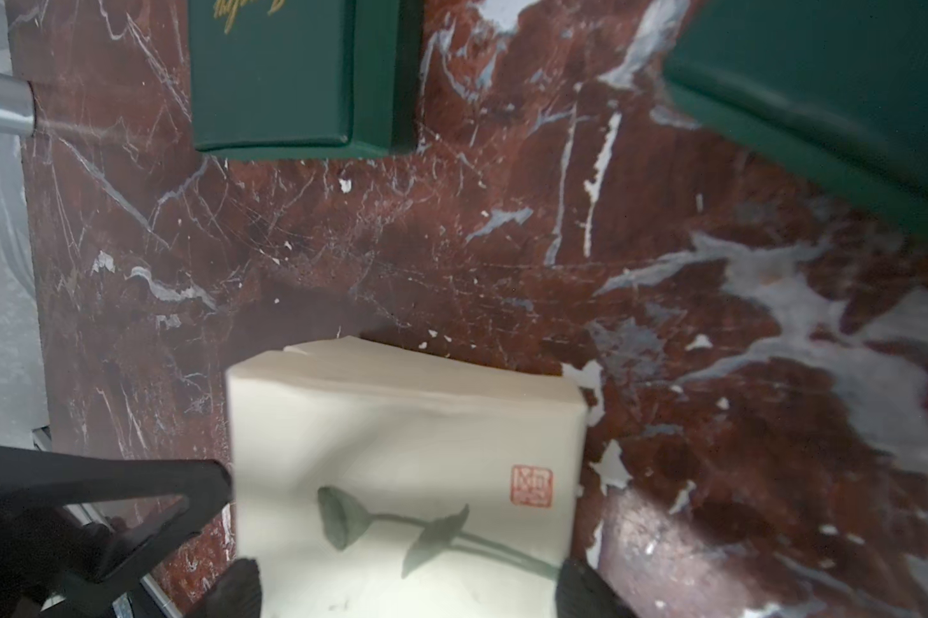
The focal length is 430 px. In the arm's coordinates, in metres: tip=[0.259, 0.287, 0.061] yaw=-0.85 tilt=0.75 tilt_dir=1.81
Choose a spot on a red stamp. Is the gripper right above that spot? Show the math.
Red stamp: at (531, 480)
Where the gripper would land: (430, 557)
Error right in the image ≈ 0.019 m
Error up in the image ≈ 0.020 m
Image right, in the arm's axes = (cos(yaw), sin(yaw)) = (cos(-0.85), sin(-0.85)) = (0.660, -0.751)
Image up, in the arm's axes = (-sin(yaw), cos(yaw)) = (0.751, 0.660)
Move = error right × image right + error up × image up = 0.019 × (0.660, -0.751) + 0.020 × (0.751, 0.660) = (0.028, -0.001) m
Target = tip + move = (0.259, 0.287) + (0.028, -0.001) = (0.287, 0.286) m
Length of the move = √(0.028² + (-0.001)²) = 0.028 m
Lined up (within 0.02 m)? 0.028 ≥ 0.02, so no
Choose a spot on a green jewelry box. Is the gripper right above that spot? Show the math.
Green jewelry box: at (306, 21)
Where the gripper would land: (430, 557)
Error right in the image ≈ -0.049 m
Error up in the image ≈ 0.127 m
Image right, in the arm's axes = (cos(yaw), sin(yaw)) = (cos(-0.85), sin(-0.85)) = (0.660, -0.751)
Image up, in the arm's axes = (-sin(yaw), cos(yaw)) = (0.751, 0.660)
Move = error right × image right + error up × image up = -0.049 × (0.660, -0.751) + 0.127 × (0.751, 0.660) = (0.063, 0.121) m
Target = tip + move = (0.259, 0.287) + (0.063, 0.121) = (0.322, 0.408) m
Length of the move = √(0.063² + 0.121²) = 0.136 m
Lined up (within 0.02 m)? 0.136 ≥ 0.02, so no
